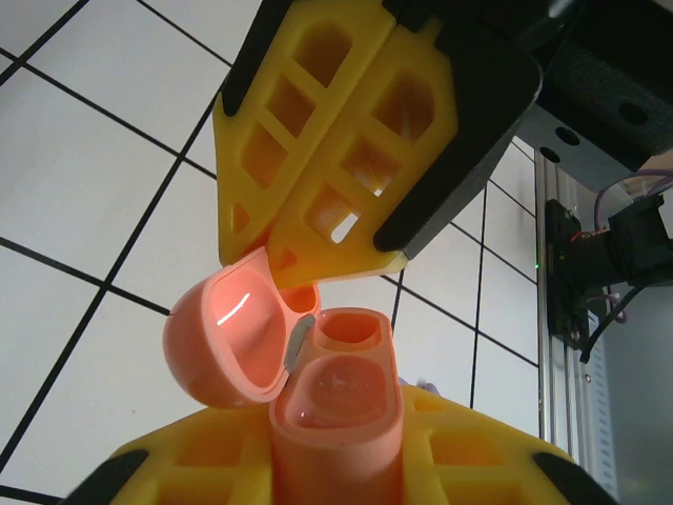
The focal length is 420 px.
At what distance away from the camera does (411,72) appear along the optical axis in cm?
7.1

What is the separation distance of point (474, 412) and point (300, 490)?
3.4 centimetres

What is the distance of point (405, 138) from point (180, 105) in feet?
0.846

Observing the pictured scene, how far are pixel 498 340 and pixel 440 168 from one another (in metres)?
0.383

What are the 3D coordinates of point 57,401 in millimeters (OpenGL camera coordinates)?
(-135, -71, -200)

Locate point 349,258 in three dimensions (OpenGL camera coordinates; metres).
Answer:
(0.003, -0.001, -0.082)

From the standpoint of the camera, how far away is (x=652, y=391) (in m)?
0.563

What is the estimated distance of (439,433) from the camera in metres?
0.070

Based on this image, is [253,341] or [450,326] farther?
[450,326]

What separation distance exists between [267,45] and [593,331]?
1.870 ft

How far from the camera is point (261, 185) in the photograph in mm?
89

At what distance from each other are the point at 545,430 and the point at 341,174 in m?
0.424

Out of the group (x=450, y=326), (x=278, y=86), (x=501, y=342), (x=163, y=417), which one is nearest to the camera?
(x=278, y=86)

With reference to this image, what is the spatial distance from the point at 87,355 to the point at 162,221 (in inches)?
3.45

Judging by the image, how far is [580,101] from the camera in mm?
94

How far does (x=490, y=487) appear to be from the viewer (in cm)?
5.7

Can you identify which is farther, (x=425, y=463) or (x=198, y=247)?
(x=198, y=247)

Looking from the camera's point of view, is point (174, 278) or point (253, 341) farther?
point (174, 278)

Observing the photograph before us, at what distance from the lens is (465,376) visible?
1.207 ft

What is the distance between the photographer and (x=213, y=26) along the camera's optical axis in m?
0.330

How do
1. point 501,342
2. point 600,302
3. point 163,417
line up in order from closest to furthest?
point 163,417, point 501,342, point 600,302

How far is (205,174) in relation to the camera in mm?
285

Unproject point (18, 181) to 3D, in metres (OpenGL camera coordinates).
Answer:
(-0.169, 0.039, -0.220)
